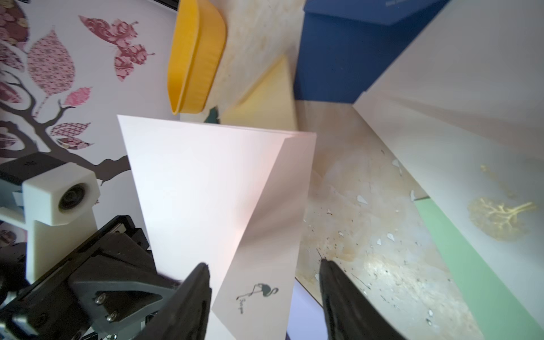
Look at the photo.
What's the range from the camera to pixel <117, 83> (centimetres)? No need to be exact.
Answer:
about 60 cm
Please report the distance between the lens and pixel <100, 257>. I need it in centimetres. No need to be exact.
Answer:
about 15 cm
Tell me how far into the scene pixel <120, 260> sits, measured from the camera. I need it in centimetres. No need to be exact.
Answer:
about 16 cm
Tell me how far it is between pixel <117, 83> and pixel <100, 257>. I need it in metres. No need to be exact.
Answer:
about 0.64 m
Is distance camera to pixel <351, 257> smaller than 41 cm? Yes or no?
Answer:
yes
